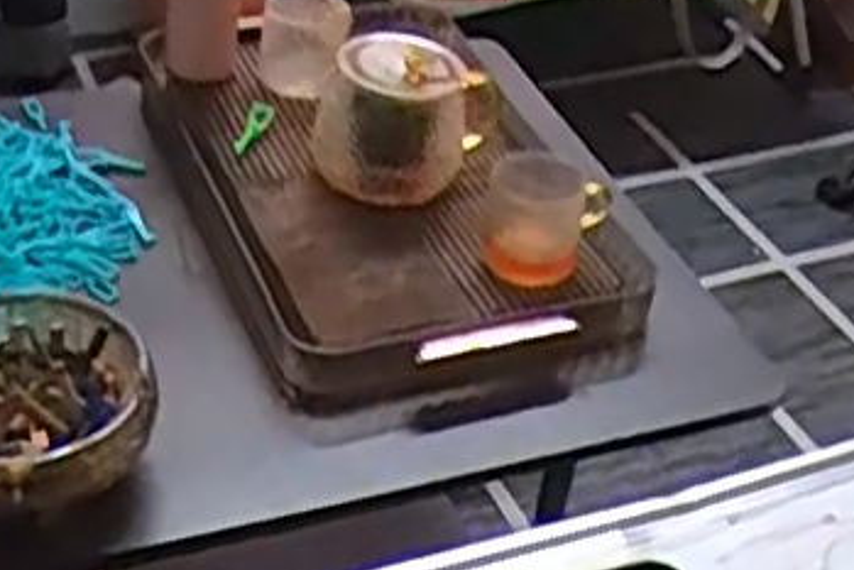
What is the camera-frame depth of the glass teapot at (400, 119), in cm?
99.7
